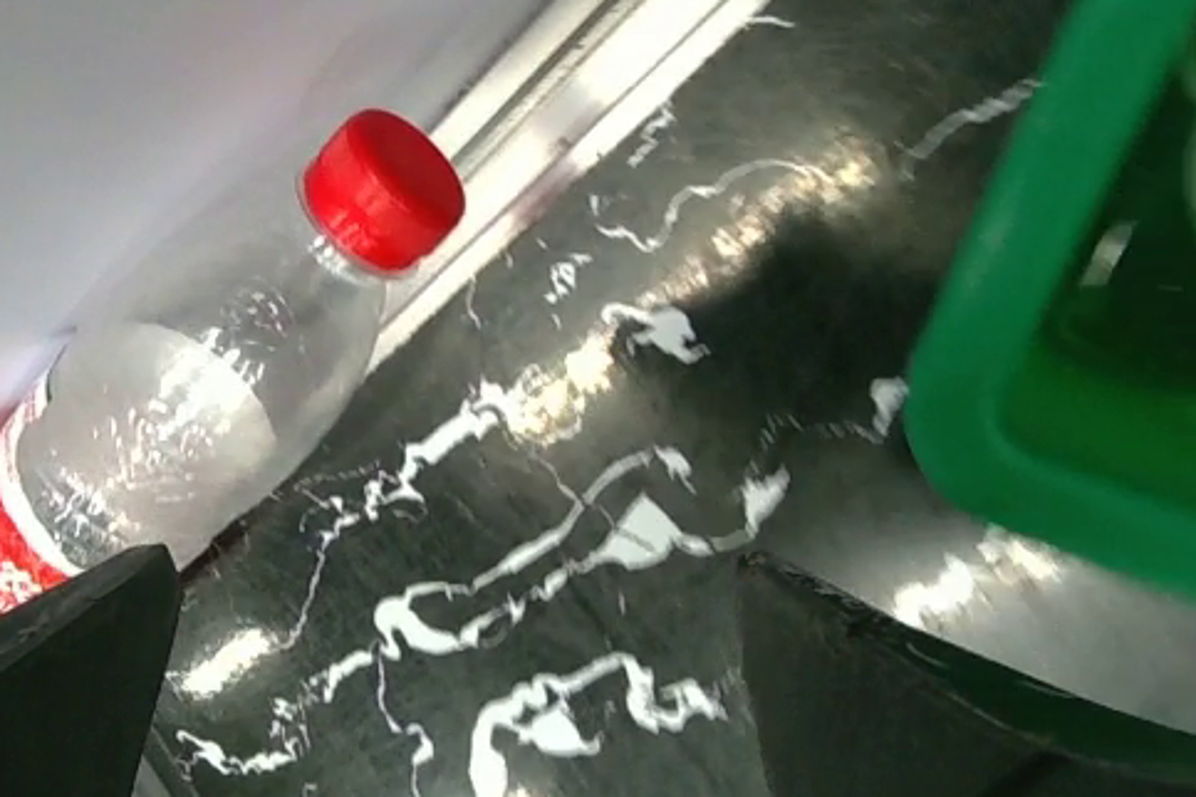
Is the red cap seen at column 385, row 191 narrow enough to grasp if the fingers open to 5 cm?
yes

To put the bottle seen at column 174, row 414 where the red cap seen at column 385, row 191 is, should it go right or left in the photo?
right

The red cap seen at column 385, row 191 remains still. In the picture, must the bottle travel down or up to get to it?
up

